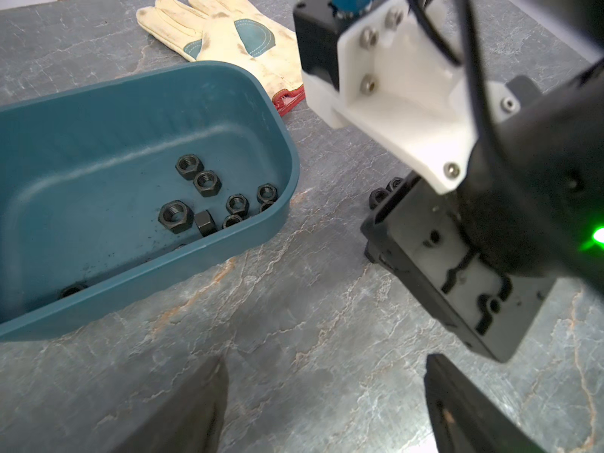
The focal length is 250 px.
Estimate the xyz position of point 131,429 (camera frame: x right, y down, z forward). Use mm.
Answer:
(-113, 127, 182)

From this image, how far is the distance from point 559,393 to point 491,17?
1.713ft

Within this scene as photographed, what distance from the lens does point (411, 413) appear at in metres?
0.18

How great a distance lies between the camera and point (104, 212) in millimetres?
243

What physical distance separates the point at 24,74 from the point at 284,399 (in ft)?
1.42

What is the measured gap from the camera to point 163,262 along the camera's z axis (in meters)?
0.16

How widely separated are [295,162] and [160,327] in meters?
0.16

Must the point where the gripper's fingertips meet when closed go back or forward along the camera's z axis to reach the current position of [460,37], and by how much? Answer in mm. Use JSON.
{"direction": "back", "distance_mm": 29}

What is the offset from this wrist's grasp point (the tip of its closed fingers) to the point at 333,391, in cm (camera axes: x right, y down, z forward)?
(1.6, 6.5, 9.3)

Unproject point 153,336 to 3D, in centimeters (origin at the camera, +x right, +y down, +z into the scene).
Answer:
(-11.1, 7.8, 20.4)

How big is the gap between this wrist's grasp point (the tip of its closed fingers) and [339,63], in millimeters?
108

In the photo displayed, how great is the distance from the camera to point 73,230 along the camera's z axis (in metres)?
0.24

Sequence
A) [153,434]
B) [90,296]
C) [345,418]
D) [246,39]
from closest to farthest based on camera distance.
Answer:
[153,434]
[90,296]
[345,418]
[246,39]

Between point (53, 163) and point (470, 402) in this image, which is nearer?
point (470, 402)

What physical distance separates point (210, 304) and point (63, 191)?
17.2 cm

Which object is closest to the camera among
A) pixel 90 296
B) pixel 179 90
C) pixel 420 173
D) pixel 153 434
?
pixel 153 434

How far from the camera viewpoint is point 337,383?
190 millimetres

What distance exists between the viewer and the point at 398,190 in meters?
0.10

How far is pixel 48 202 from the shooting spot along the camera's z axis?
0.805 feet

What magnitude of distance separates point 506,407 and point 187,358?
24.3 centimetres

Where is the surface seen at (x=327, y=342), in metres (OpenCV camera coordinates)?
(0.021, 0.086, 0.202)

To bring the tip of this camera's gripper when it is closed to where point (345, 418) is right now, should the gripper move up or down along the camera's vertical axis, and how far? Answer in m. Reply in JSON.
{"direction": "down", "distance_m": 0.079}

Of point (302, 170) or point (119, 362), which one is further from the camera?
point (302, 170)

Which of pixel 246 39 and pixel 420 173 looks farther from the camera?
pixel 246 39

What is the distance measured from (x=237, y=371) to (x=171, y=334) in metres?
0.06

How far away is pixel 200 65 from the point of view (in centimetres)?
23.2

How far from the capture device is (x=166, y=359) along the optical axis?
0.20m
